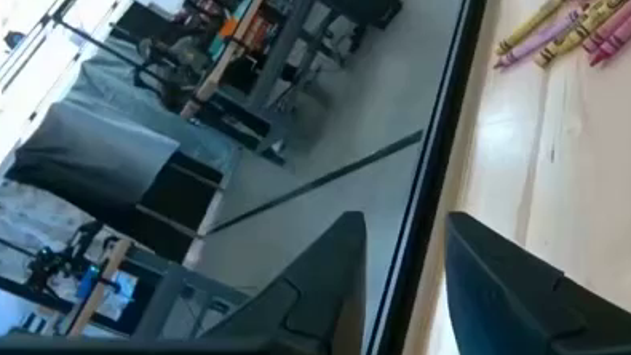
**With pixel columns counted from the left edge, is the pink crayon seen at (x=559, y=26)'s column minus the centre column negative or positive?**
positive

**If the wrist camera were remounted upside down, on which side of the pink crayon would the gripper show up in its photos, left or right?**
right

